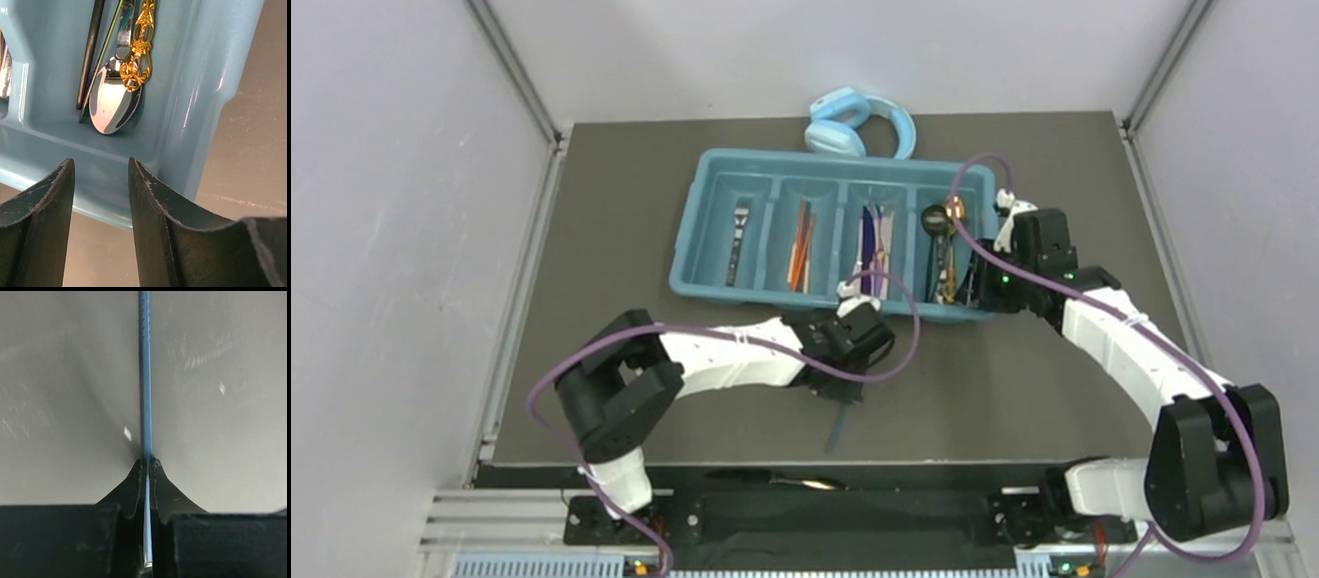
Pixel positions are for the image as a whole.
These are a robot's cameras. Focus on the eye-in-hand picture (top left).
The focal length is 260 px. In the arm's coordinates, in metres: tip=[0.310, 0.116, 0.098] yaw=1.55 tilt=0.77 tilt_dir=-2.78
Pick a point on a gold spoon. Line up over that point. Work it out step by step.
Gold spoon: pixel (137, 52)
Where the gripper would land: (128, 142)
Gap right in the image ≈ 0.004 m
Gap up in the image ≈ 0.069 m
Image right, in the arm's axes = (cos(yaw), sin(yaw)) = (cos(1.55), sin(1.55)) = (0.021, 1.000)
Image up, in the arm's axes = (-sin(yaw), cos(yaw)) = (-1.000, 0.021)
Move = gap right · image right + gap up · image up = 0.004 · (0.021, 1.000) + 0.069 · (-1.000, 0.021) = (-0.069, 0.005) m
Goal = tip + move = (0.310, 0.116) + (-0.069, 0.005) = (0.241, 0.121) m
Length of the move = √((-0.069)² + 0.005²) = 0.069 m
Lined up to begin with (within 0.02 m)? 0.069 ≥ 0.02, so no
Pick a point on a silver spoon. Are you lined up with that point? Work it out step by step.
Silver spoon: pixel (109, 102)
Where the gripper would land: (128, 142)
Gap right in the image ≈ -0.017 m
Gap up in the image ≈ 0.031 m
Image right, in the arm's axes = (cos(yaw), sin(yaw)) = (cos(1.55), sin(1.55)) = (0.021, 1.000)
Image up, in the arm's axes = (-sin(yaw), cos(yaw)) = (-1.000, 0.021)
Move = gap right · image right + gap up · image up = -0.017 · (0.021, 1.000) + 0.031 · (-1.000, 0.021) = (-0.031, -0.016) m
Goal = tip + move = (0.310, 0.116) + (-0.031, -0.016) = (0.279, 0.100) m
Length of the move = √((-0.031)² + (-0.016)²) = 0.035 m
Lined up (within 0.02 m)? 0.035 ≥ 0.02, so no
